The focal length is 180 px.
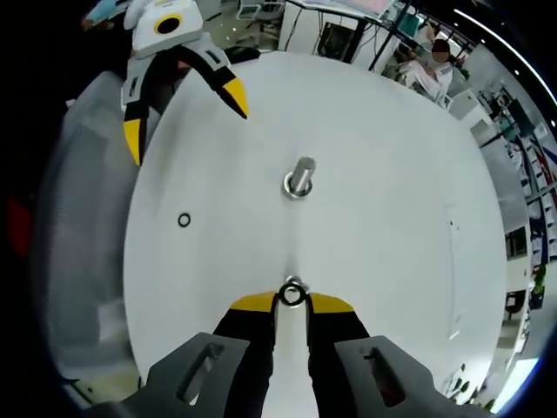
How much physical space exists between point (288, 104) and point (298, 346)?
0.369 m

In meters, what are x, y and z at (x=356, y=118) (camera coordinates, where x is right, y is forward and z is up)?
(0.138, 0.303, 0.181)

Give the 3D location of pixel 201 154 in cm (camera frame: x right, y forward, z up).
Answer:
(-12.0, 23.8, 8.4)

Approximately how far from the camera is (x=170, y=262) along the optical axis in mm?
191

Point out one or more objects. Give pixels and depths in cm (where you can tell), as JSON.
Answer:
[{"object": "small washer", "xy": [291, 294]}, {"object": "loose washer", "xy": [184, 219], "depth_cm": 20.9}, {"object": "large bolt", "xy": [300, 174], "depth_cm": 18.8}]

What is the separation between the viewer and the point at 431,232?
25.5cm

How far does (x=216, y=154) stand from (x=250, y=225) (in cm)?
11.5

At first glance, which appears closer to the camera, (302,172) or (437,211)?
(302,172)

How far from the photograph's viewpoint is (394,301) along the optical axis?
0.212 meters

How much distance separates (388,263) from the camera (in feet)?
0.747

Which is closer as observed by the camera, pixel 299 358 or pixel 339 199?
pixel 299 358

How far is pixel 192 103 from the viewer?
268mm

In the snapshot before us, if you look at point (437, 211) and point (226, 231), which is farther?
point (437, 211)

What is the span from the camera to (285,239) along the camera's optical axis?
0.720 ft

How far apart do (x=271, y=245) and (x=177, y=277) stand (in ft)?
0.405

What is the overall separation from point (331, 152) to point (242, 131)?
0.140 m

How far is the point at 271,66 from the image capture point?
328 millimetres

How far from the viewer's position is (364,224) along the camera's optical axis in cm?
24.0
